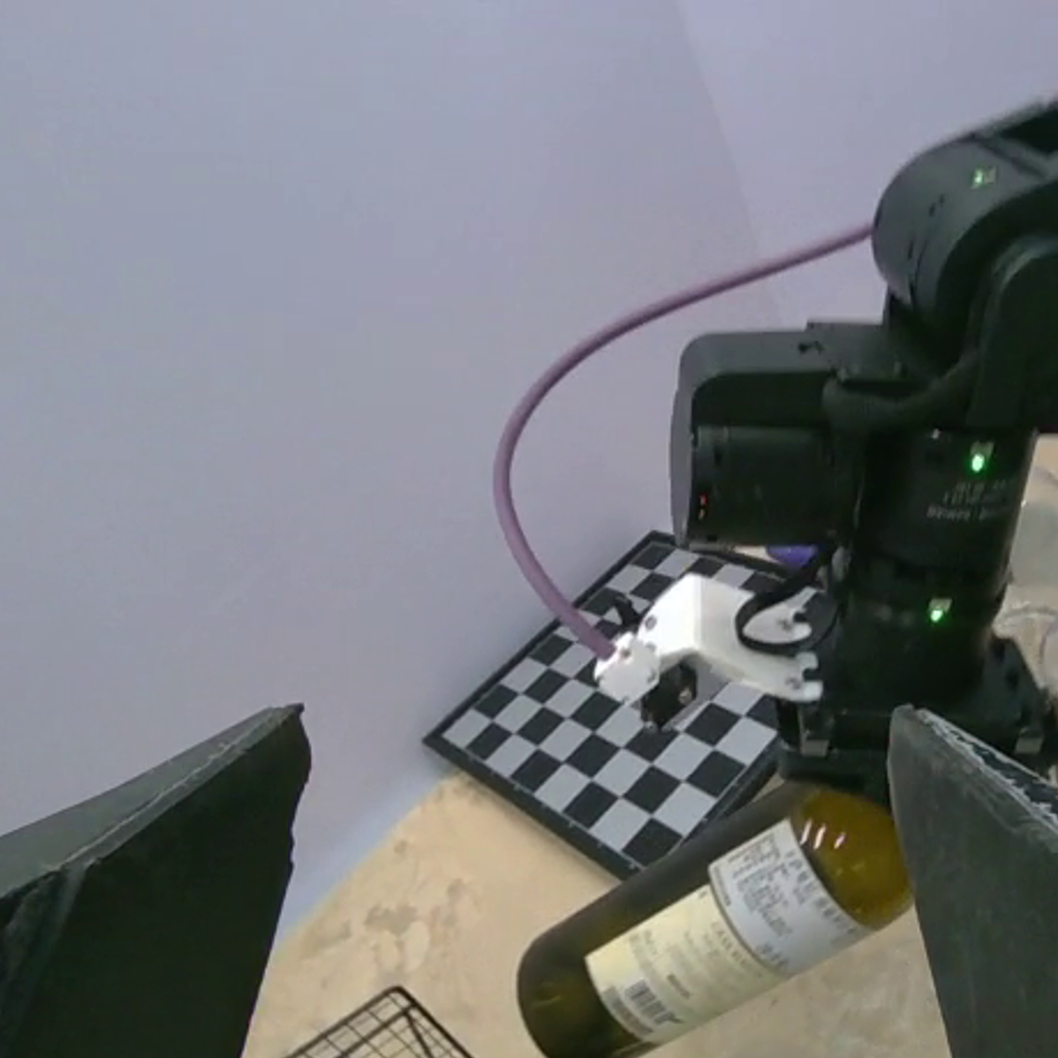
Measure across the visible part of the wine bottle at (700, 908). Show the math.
True span ≈ 7.2 cm
Opposite edges: (670, 855), (752, 999)
Span in the image = sqrt((752 - 670)^2 + (999 - 855)^2) = 166 px
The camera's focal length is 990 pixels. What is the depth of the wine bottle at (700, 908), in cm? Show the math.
Distance = focal length * true span / span in the image = 990 * 7.2 / 166 = 42.9 cm
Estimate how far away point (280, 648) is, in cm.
78.6
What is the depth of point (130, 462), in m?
0.689
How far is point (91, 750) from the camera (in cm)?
70.1
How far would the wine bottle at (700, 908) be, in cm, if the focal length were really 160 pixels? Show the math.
Distance = focal length * true span / span in the image = 160 * 7.2 / 166 = 6.9 cm
